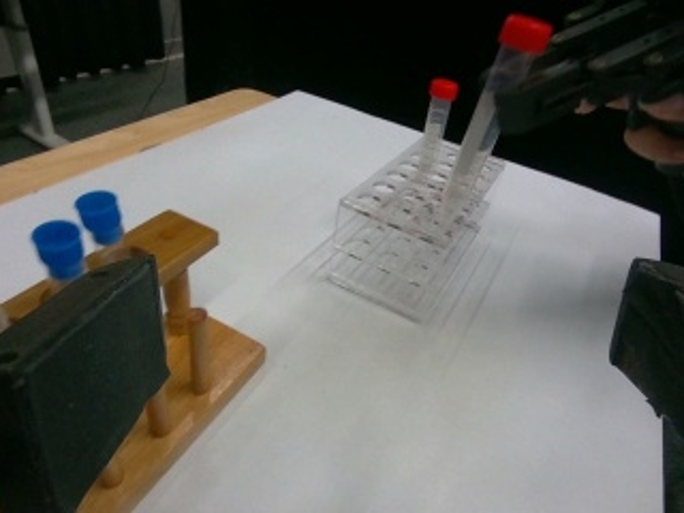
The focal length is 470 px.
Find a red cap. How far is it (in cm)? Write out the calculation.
Location: (524, 35)
Edge pixels: (502, 26), (547, 41)
Span in pixels = √((547 − 502)² + (41 − 26)²) = 47 px
Real span ≈ 2.2 cm
Distance from the camera = focal length × real span / span in pixels = 470 × 2.2 / 47 = 22.0 cm
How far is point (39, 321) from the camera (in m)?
0.063
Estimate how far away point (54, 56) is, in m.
2.003
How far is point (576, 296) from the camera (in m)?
0.385
